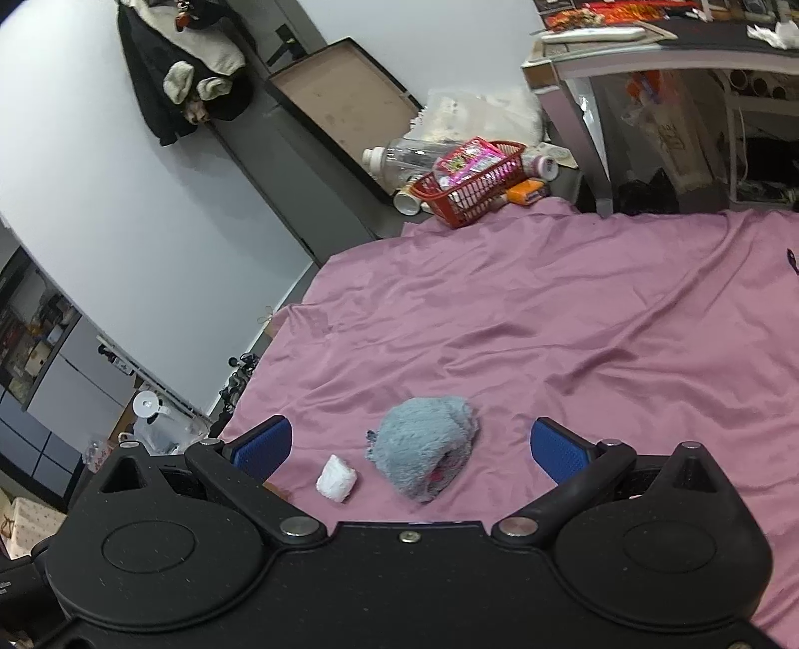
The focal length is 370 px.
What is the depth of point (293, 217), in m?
1.589
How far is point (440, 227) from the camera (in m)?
0.673
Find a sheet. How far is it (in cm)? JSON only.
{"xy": [653, 332], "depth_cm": 30.2}
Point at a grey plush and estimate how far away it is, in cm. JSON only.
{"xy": [420, 447], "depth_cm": 29.4}
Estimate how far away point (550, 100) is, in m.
0.394
